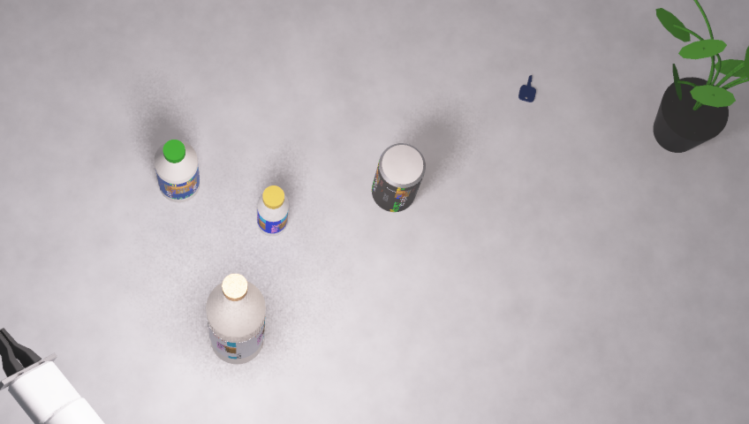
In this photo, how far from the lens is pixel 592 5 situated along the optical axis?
204.0 centimetres

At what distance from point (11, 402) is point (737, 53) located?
47.84 inches

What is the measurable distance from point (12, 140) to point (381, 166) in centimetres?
54.6

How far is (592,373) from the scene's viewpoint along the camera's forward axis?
1.862 metres

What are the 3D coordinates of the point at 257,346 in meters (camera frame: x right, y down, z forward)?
(-0.160, 0.184, 1.765)

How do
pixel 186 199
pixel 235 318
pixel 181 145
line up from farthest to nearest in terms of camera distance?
pixel 186 199 > pixel 181 145 > pixel 235 318

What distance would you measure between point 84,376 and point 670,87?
94.2 cm

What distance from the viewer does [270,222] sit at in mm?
1811

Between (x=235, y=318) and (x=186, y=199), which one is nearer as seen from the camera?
(x=235, y=318)

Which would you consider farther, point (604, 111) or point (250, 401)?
point (604, 111)

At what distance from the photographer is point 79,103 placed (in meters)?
1.913

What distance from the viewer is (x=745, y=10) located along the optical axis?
6.768 feet

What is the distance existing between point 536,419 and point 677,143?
46.2cm

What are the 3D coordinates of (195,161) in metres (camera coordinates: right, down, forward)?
(-0.248, -0.071, 1.795)

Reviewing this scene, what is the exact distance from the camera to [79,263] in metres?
1.841

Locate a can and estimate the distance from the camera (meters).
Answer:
(397,177), 1.794 meters

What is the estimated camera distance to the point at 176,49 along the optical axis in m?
1.952

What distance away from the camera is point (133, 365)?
1805 mm
